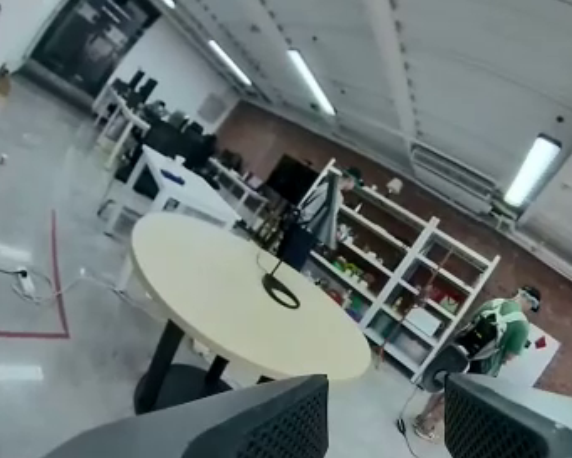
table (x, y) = [223, 306]
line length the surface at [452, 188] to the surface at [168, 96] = 17.6 ft
